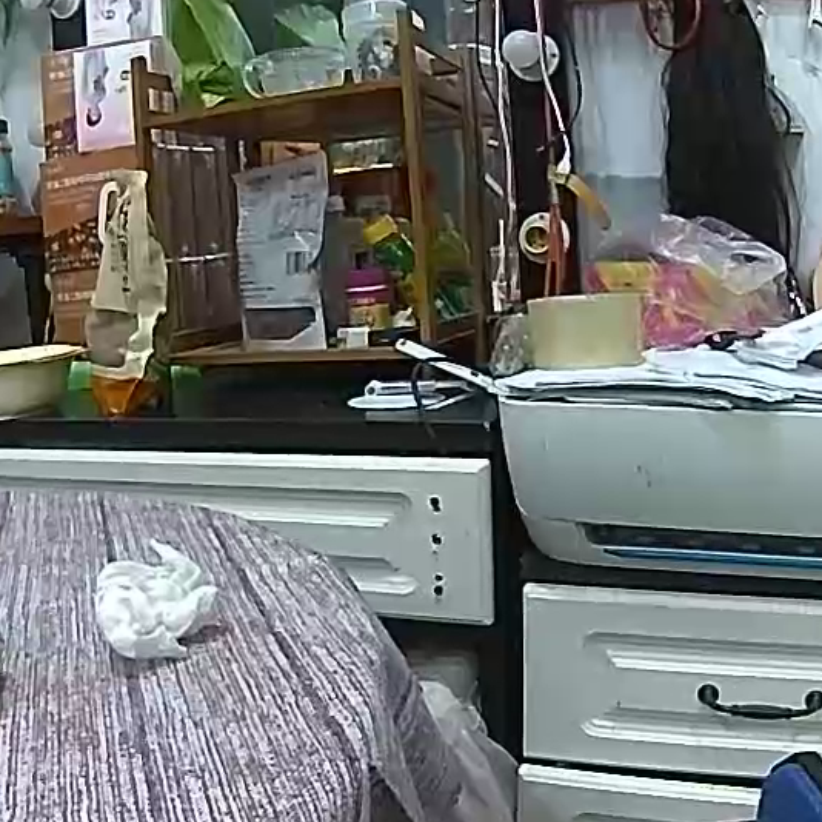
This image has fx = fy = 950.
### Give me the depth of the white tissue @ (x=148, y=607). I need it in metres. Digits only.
0.449

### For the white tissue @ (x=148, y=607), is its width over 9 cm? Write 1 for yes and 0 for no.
0

